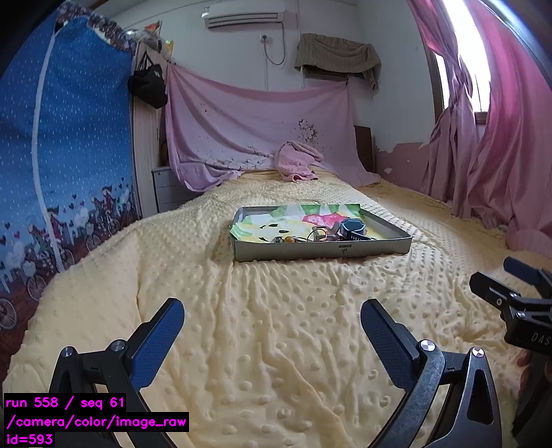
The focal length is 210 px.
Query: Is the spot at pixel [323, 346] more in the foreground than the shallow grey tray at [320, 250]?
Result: yes
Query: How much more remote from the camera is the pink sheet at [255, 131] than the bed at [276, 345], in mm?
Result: approx. 1400 mm
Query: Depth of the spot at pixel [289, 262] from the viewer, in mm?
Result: approx. 328 mm
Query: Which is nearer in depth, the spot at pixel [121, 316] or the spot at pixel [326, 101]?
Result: the spot at pixel [121, 316]
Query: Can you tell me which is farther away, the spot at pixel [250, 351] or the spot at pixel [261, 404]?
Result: the spot at pixel [250, 351]
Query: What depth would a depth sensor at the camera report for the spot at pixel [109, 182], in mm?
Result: approx. 798 mm
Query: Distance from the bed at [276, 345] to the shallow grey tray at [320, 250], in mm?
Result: approx. 184 mm
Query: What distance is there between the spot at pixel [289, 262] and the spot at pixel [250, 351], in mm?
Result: approx. 167 mm
